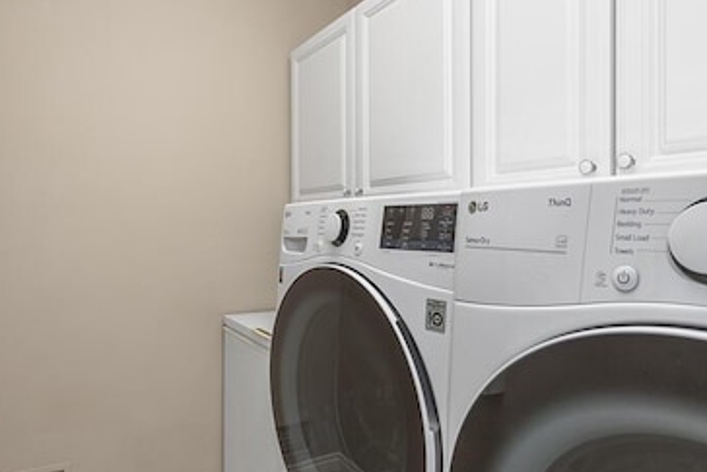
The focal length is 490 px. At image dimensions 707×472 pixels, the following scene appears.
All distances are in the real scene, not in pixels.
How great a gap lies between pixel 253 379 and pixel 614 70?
4.55 feet

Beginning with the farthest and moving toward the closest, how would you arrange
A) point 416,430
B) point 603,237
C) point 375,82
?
point 375,82 > point 416,430 > point 603,237

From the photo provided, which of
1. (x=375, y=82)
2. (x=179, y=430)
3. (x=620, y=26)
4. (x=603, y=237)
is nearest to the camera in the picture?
(x=603, y=237)

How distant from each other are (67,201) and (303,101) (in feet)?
3.33

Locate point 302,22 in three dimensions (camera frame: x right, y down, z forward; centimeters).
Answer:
(-25, -98, 218)

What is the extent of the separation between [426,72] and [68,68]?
127 centimetres

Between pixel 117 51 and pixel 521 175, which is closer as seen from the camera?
pixel 521 175

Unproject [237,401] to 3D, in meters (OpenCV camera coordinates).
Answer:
(-0.46, 0.63, 1.86)

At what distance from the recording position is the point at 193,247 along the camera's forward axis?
194 cm

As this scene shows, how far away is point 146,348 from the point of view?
1.84 metres

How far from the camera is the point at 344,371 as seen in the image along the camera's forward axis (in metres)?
1.06

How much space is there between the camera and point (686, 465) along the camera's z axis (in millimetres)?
513

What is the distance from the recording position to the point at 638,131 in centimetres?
100

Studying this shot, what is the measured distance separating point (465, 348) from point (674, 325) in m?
0.26

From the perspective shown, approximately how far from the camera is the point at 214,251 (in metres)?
1.99

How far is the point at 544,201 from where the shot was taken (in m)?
0.65

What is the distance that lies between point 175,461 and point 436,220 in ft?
5.29

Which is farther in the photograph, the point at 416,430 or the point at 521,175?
the point at 521,175

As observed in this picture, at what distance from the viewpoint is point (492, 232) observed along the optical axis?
0.71 metres

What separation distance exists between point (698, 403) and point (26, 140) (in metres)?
1.89

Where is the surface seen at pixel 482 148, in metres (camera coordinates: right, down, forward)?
(0.31, -0.22, 1.29)

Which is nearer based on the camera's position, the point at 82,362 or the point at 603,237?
the point at 603,237

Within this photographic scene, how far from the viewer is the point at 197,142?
193 centimetres
